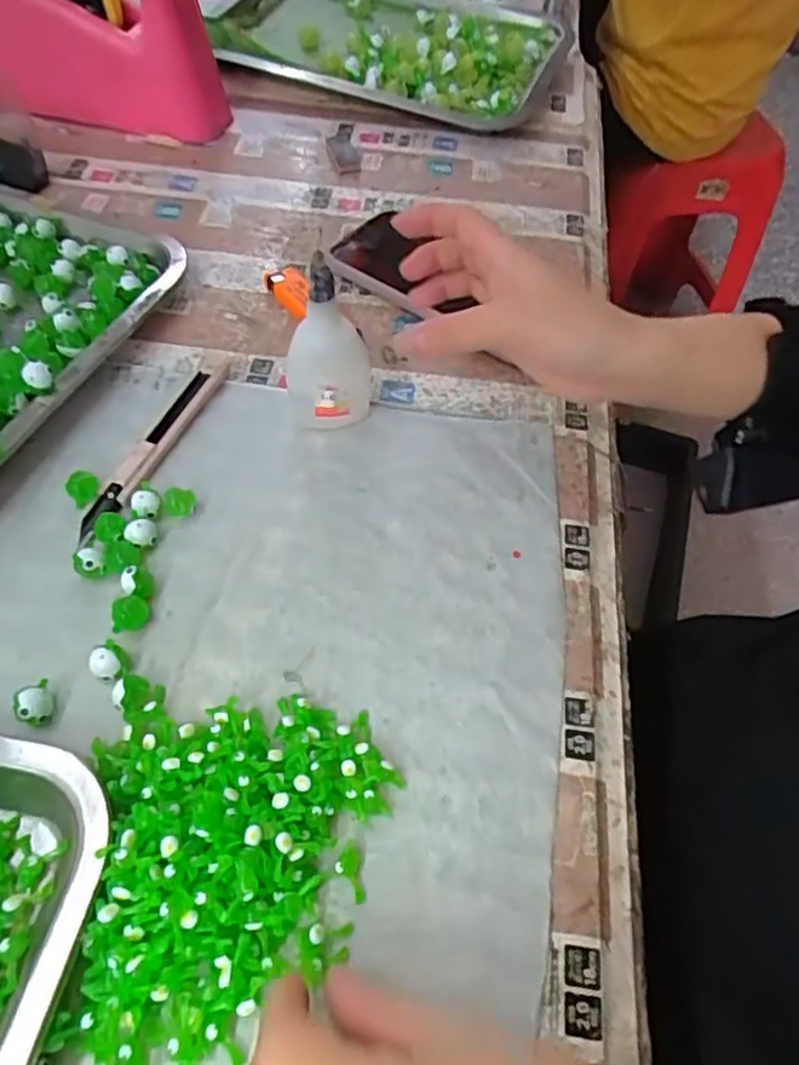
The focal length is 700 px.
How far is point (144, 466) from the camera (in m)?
0.372
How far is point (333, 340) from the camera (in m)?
0.353
